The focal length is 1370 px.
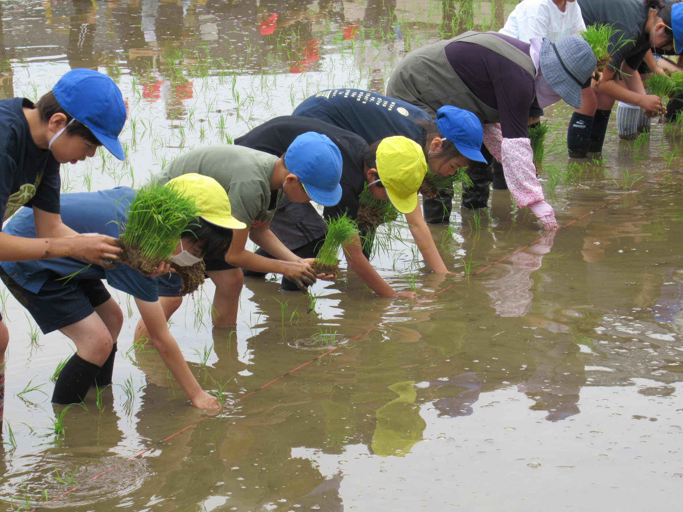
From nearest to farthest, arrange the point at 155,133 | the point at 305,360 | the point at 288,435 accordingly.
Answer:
the point at 288,435 < the point at 305,360 < the point at 155,133

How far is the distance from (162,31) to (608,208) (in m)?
9.28

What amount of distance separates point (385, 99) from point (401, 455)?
3246mm

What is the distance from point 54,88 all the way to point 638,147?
317 inches

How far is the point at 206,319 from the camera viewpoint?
255 inches

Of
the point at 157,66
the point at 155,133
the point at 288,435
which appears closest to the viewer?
the point at 288,435

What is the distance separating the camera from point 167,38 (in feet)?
53.8

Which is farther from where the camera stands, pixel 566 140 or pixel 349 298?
pixel 566 140

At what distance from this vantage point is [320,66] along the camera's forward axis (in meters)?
14.5

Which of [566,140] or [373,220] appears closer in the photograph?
[373,220]

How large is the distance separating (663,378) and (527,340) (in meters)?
0.82

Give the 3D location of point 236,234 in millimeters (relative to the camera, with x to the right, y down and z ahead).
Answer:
(-433, -88, 5634)

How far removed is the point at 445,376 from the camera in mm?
5245

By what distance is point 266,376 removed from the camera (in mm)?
5411

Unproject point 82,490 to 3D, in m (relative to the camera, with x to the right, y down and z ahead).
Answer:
(-0.75, 0.68, 3.96)

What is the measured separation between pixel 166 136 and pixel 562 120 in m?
4.16

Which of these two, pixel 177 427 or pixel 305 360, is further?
pixel 305 360

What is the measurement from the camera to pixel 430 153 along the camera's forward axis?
22.9 ft

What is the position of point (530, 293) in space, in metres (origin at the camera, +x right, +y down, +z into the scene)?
(0.93, 0.18, 6.74)

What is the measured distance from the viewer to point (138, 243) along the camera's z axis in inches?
174

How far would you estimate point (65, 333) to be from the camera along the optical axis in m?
4.86

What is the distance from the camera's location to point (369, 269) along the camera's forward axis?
21.9 feet

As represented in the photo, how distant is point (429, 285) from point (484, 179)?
6.95 feet
